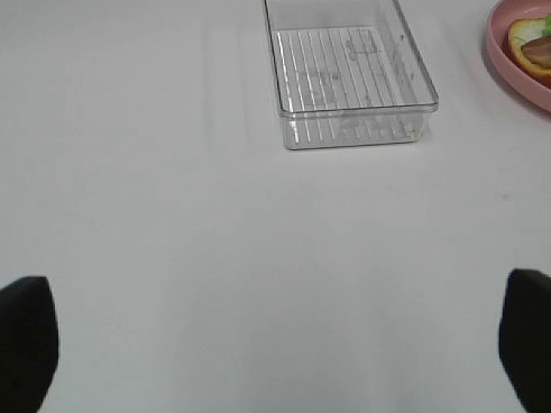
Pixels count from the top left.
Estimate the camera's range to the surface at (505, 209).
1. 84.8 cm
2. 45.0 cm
2

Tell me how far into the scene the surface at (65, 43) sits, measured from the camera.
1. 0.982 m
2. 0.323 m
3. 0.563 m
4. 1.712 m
3

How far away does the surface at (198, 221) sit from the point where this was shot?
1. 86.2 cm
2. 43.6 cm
2

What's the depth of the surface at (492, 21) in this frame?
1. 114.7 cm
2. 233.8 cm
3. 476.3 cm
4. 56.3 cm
4

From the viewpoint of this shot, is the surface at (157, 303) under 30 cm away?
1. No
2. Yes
1

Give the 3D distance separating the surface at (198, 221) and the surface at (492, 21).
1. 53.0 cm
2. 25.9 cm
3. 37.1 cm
3

